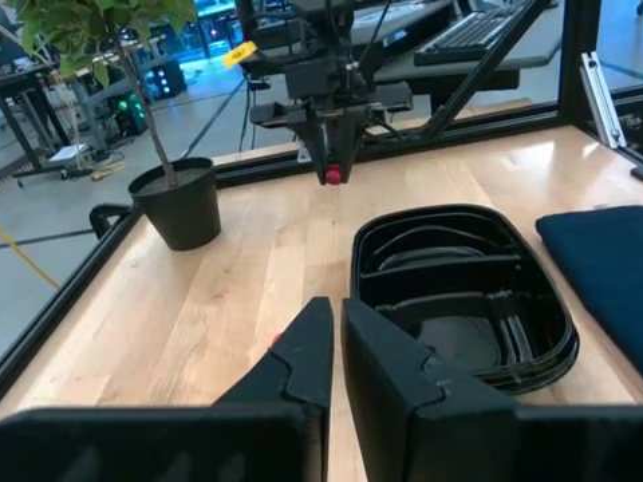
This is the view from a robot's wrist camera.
Query: the depth at point (618, 137)? Give it in inches.
Result: 24.3 inches
Query: Would you say point (60, 196) or point (556, 98) is farther from the camera?
Result: point (60, 196)
Query: depth of point (212, 114)
Give it in inches.
Result: 171.9 inches
Query: camera-to-point (54, 271) minus camera-to-point (229, 172)? Give it in inches.
Result: 67.2 inches
